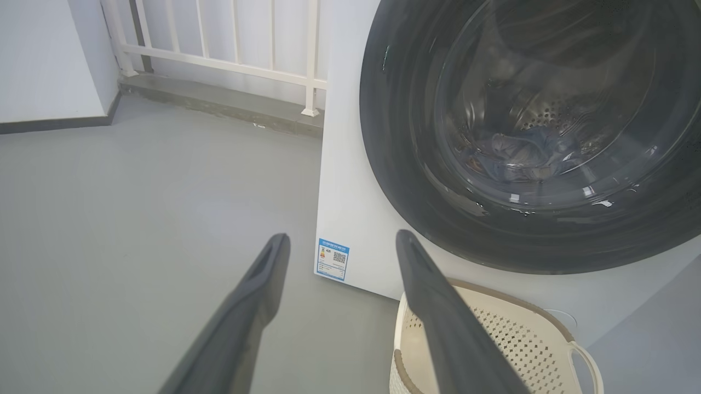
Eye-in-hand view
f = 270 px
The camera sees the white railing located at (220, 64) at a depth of 123.3 centimeters.
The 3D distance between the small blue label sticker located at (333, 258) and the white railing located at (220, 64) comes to 119.0 centimeters.
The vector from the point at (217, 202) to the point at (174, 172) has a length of 25.6 centimeters.
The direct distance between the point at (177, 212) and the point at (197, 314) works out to 37.1 centimeters.
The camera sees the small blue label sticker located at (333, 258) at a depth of 57.5 centimeters.
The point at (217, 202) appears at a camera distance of 81.6 centimeters.
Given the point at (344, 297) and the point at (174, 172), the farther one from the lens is the point at (174, 172).
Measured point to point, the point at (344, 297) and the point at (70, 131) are 138.1 centimeters apart.
